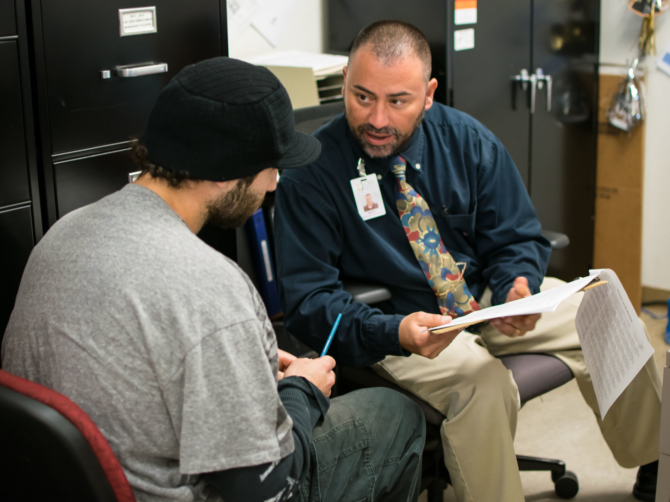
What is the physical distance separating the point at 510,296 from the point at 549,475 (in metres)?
0.73

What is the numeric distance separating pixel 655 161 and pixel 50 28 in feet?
8.66

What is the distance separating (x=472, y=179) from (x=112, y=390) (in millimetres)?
1197

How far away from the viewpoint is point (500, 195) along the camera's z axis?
195cm

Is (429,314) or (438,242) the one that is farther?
(438,242)

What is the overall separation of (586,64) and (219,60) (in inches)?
95.3

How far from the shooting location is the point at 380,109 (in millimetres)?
1769

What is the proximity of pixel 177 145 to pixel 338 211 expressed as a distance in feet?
2.37

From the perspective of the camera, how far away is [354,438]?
132cm

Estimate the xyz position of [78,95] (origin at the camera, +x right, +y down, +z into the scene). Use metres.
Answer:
(-0.59, -0.36, 1.71)

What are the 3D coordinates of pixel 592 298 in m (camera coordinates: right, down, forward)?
(0.51, 0.09, 1.48)

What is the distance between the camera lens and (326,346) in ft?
4.99

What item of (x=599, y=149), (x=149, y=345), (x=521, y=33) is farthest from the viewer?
(x=599, y=149)

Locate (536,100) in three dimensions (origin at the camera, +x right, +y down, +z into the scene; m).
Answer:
(0.80, -0.60, 2.96)

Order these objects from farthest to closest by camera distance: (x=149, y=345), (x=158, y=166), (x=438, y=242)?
(x=438, y=242), (x=158, y=166), (x=149, y=345)

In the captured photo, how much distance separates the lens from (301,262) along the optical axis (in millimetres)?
1726

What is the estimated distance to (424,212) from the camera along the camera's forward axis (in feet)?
6.02

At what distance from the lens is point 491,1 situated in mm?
2678

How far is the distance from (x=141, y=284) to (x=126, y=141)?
3.14ft

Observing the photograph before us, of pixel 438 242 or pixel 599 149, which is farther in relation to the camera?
pixel 599 149

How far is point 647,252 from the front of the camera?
11.3 ft

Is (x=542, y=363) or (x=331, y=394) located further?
(x=331, y=394)

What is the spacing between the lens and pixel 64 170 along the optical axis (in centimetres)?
173
